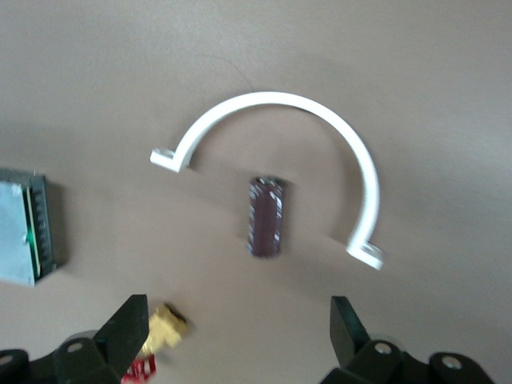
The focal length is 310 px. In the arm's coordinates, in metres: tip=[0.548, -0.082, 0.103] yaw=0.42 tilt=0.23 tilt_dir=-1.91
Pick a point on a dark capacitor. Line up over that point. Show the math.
Dark capacitor: pixel (264, 217)
Going straight down, the gripper lands at: (263, 245)
Offset right in the image ≈ 0.001 m
Offset up in the image ≈ 0.025 m
Image right, in the arm's axes = (cos(yaw), sin(yaw)) = (cos(0.42), sin(0.42)) = (0.913, 0.408)
Image up, in the arm's axes = (-sin(yaw), cos(yaw)) = (-0.408, 0.913)
Move = offset right × image right + offset up × image up = 0.001 × (0.913, 0.408) + 0.025 × (-0.408, 0.913) = (-0.009, 0.023) m
New position = tip + move = (0.548, -0.082) + (-0.009, 0.023) = (0.539, -0.059) m
Distance to move = √((-0.009)² + 0.023²) = 0.025 m
Lined up already (within 0.02 m)? 0.025 ≥ 0.02, so no
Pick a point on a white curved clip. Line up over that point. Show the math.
White curved clip: pixel (326, 116)
Going straight down, the gripper lands at: (263, 245)
Offset right in the image ≈ 0.047 m
Offset up in the image ≈ 0.100 m
Image right, in the arm's axes = (cos(yaw), sin(yaw)) = (cos(0.42), sin(0.42)) = (0.913, 0.408)
Image up, in the arm's axes = (-sin(yaw), cos(yaw)) = (-0.408, 0.913)
Move = offset right × image right + offset up × image up = 0.047 × (0.913, 0.408) + 0.100 × (-0.408, 0.913) = (0.002, 0.110) m
New position = tip + move = (0.548, -0.082) + (0.002, 0.110) = (0.550, 0.028) m
Distance to move = √(0.002² + 0.110²) = 0.110 m
Lined up already (within 0.02 m)? 0.110 ≥ 0.02, so no
